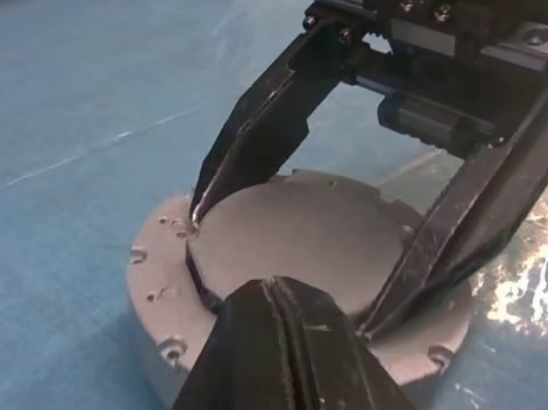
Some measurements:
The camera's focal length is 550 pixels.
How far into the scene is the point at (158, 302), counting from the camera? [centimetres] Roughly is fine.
The point at (158, 302) sits about 13 centimetres away.

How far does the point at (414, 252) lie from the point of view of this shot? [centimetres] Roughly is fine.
Maybe 13 centimetres.

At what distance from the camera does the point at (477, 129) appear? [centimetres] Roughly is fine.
Close to 16 centimetres.

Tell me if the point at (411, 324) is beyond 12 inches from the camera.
No

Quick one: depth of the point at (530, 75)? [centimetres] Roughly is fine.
I'd estimate 14 centimetres.

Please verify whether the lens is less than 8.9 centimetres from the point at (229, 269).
No

